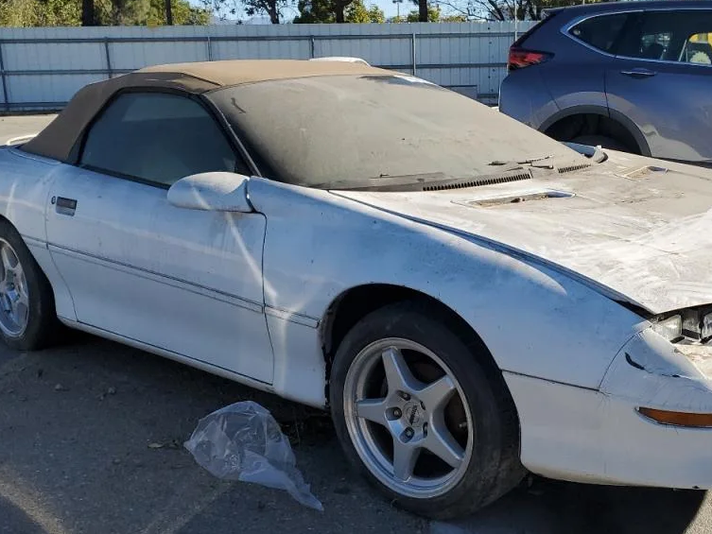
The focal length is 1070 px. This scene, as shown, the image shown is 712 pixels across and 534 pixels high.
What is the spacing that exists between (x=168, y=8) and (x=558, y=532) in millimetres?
35258

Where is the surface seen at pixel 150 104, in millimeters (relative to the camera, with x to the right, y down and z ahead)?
(-880, -698, 4728)

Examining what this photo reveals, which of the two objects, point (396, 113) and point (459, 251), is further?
point (396, 113)

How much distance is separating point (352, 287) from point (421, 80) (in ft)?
6.45

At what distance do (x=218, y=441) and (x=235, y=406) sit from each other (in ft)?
0.64

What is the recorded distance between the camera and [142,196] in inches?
174

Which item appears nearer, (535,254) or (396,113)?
(535,254)

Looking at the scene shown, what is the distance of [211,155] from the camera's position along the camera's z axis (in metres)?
4.24

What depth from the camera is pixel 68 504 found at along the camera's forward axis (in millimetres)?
3707

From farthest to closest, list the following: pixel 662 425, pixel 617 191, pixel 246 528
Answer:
pixel 617 191 → pixel 246 528 → pixel 662 425

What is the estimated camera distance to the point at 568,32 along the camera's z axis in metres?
8.38

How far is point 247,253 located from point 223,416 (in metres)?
0.69

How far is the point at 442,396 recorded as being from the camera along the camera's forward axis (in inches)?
132

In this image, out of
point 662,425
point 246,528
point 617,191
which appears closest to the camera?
point 662,425

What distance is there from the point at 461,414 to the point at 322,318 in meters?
0.59

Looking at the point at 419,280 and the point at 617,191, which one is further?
the point at 617,191

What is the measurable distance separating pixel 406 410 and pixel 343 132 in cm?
126

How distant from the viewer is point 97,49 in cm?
2503

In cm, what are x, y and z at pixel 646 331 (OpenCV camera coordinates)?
(80, 18, 289)

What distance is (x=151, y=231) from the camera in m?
4.29

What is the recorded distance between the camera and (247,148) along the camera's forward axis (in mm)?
4096

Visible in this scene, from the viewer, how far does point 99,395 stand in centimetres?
478

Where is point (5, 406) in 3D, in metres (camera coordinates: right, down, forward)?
(-1.50, 0.60, 4.68)
